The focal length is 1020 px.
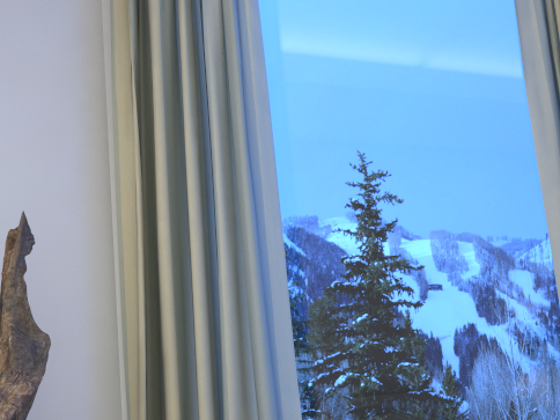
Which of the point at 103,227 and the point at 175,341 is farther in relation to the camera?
the point at 103,227

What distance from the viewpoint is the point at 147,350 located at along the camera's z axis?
2307mm

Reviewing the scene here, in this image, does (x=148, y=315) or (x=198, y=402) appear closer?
(x=198, y=402)

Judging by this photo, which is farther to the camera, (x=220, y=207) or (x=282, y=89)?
(x=282, y=89)

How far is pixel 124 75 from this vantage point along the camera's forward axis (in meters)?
2.37

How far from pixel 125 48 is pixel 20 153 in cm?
35

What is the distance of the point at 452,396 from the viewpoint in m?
2.22

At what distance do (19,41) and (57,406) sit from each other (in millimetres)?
836

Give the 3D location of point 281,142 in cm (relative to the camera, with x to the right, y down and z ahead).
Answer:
(0, -16, 238)

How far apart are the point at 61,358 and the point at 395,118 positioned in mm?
919

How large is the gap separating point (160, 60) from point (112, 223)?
0.40 metres

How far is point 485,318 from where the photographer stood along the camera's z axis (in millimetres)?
2222

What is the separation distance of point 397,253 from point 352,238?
4.2 inches

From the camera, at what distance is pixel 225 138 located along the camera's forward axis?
2268 millimetres

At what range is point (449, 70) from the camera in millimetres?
2307

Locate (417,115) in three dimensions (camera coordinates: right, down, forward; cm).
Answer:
(31, -21, 231)

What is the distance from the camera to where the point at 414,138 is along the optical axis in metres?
2.31

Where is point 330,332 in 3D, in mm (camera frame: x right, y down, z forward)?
(111, 273, 2299)

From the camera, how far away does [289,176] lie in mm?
2368

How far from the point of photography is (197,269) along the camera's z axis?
221 cm

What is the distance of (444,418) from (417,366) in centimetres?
12
